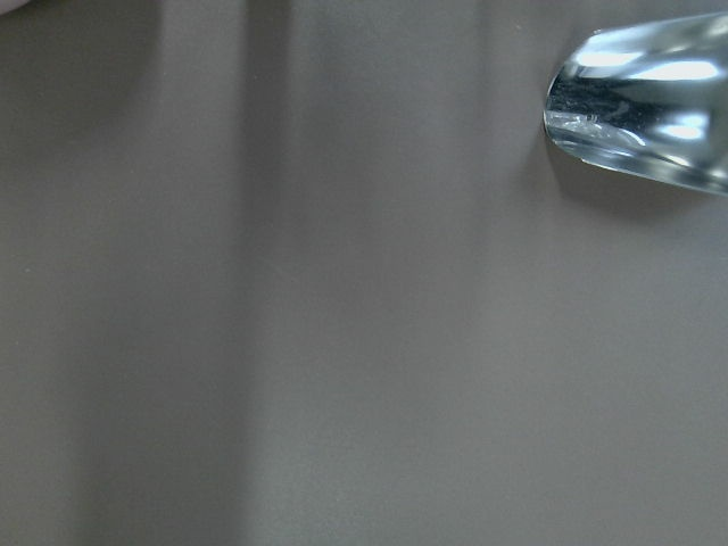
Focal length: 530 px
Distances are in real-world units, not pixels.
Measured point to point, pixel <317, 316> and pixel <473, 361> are 0.09 metres apart.
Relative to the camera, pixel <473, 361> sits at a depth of 0.29 metres.
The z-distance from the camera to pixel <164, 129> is 0.28 metres.
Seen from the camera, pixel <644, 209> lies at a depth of 0.29 metres.
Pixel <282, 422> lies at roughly 0.28 metres from the camera.
